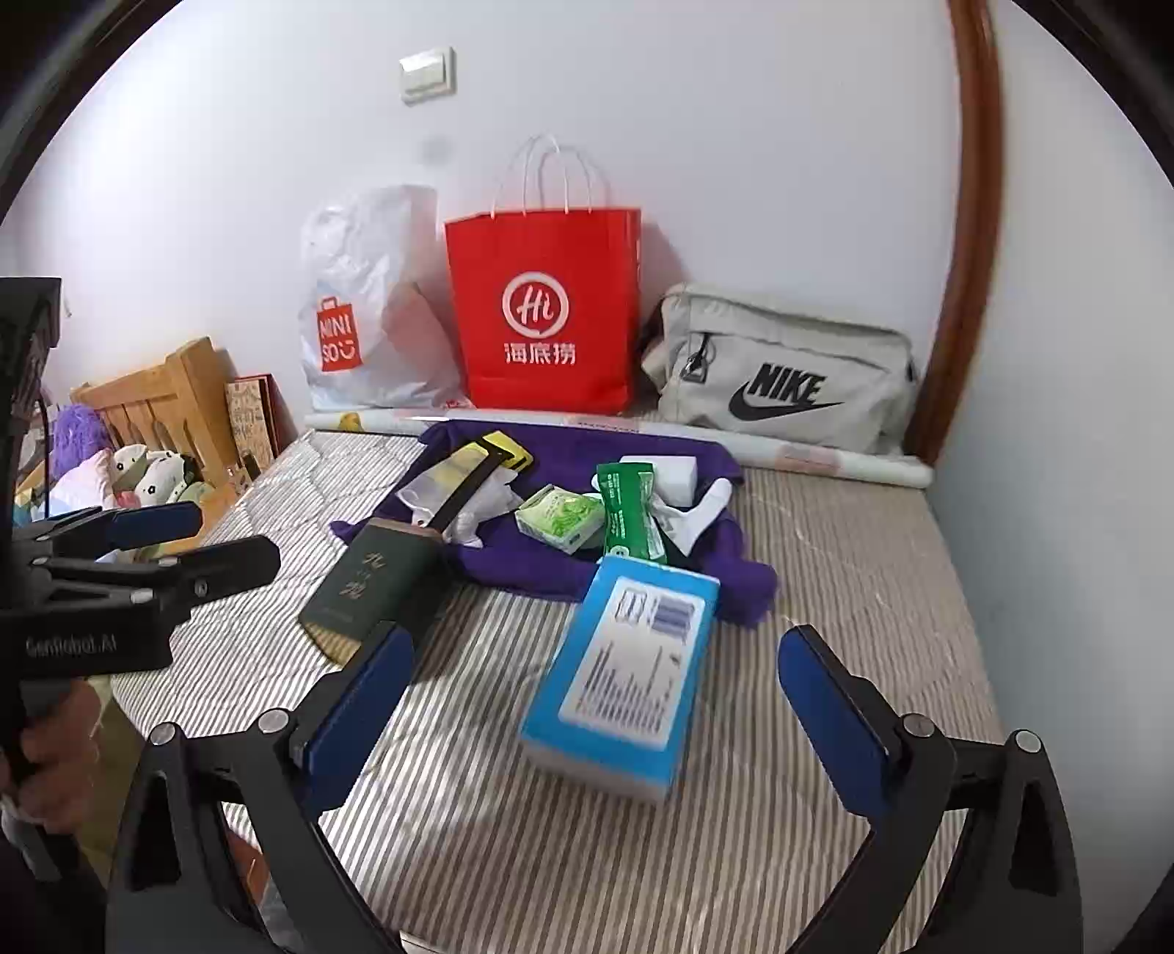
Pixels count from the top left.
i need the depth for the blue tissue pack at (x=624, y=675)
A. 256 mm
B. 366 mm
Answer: A
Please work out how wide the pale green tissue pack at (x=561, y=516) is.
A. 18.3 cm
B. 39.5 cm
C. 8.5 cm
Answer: C
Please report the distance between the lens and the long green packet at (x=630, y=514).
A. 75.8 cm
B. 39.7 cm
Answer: B
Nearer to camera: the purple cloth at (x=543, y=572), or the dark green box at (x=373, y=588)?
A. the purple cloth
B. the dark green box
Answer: B
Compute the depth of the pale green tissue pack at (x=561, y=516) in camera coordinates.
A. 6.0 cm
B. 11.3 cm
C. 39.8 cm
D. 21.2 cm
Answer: C
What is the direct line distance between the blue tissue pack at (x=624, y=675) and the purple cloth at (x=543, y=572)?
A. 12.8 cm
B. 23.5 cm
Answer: A
